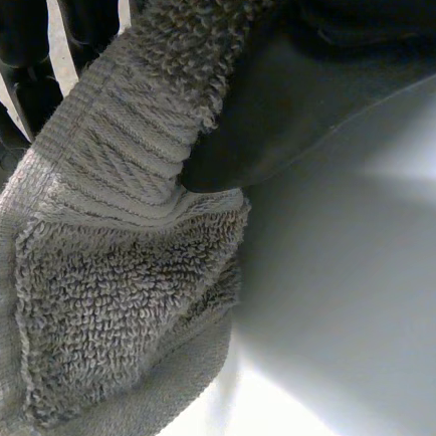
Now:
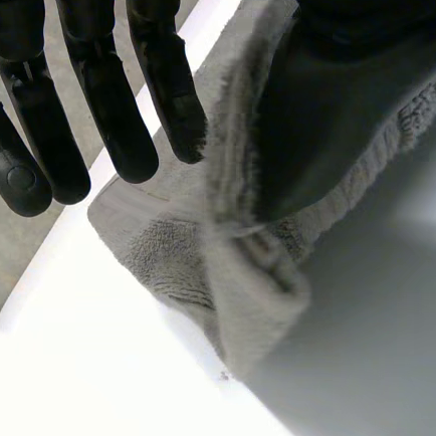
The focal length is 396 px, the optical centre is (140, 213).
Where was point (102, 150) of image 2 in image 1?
hidden
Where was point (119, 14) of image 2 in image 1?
hidden
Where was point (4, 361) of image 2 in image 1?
out of view
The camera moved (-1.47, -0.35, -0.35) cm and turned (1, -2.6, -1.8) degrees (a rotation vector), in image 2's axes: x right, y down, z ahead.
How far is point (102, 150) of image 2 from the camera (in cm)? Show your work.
In image 1: hidden, so can't triangulate
Depth ≈ 70.7 cm
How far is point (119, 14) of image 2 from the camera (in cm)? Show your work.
In image 1: hidden, so can't triangulate
Depth ≈ 68.5 cm
